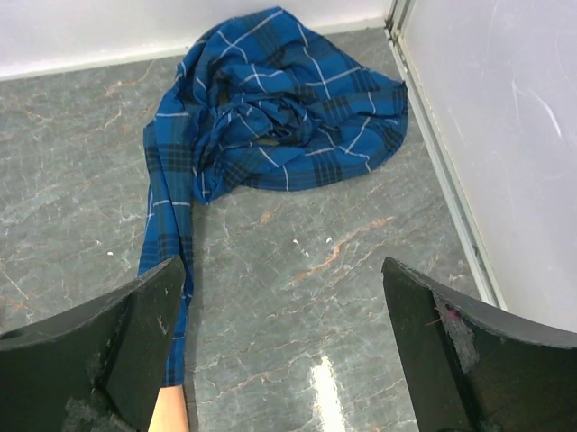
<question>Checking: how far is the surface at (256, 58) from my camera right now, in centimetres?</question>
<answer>Its depth is about 53.9 cm.</answer>
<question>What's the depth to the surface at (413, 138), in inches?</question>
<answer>22.2 in, roughly.</answer>
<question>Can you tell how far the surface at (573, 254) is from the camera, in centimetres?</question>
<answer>Its depth is about 37.6 cm.</answer>
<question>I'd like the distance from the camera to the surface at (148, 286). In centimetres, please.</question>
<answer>Close to 11.2 cm.</answer>
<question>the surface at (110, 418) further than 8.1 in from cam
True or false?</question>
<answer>false</answer>
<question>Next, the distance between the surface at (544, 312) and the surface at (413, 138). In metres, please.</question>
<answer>Around 0.303 m, point to point.</answer>
